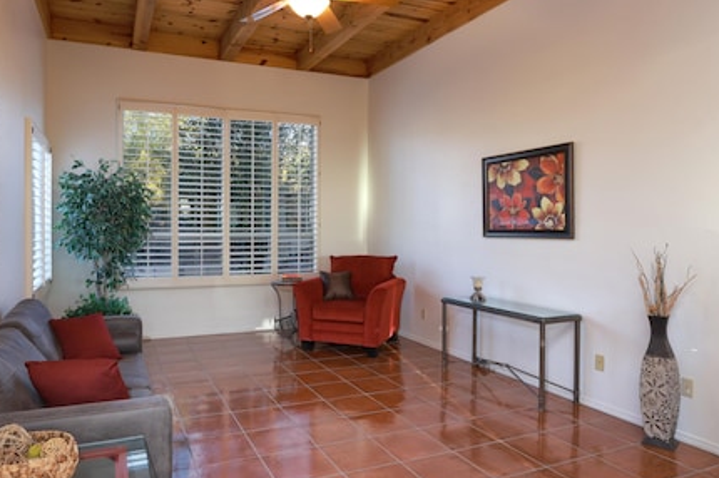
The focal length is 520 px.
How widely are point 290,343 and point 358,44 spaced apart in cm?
356

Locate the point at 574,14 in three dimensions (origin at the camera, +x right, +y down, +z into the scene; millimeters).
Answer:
(1570, -1667, 3992)

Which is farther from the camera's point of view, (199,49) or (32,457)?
(199,49)

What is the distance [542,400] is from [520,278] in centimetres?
106

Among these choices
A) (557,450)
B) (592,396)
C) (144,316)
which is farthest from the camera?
(144,316)

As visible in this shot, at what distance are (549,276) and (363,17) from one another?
9.35ft

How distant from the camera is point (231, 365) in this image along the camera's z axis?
4705mm

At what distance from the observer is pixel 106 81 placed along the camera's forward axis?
5.33 meters

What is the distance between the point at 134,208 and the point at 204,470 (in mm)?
2882

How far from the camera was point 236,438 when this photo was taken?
3129 mm

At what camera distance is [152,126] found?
18.2ft

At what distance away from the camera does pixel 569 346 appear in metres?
4.07

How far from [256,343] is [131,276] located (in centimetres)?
155

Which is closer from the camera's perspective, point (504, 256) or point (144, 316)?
point (504, 256)

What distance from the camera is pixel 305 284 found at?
17.7 ft

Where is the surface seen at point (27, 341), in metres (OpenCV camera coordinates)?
(-1.71, 0.53, 2.51)

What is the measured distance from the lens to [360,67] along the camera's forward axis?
22.1 feet

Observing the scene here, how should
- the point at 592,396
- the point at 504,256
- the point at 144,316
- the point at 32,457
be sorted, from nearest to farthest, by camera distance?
the point at 32,457 < the point at 592,396 < the point at 504,256 < the point at 144,316

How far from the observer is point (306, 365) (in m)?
4.83

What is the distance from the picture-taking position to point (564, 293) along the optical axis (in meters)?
4.11

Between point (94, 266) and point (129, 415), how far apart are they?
3.62m

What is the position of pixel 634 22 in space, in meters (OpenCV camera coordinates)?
(1.79, -1.42, 3.58)

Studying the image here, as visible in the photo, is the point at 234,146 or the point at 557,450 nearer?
the point at 557,450
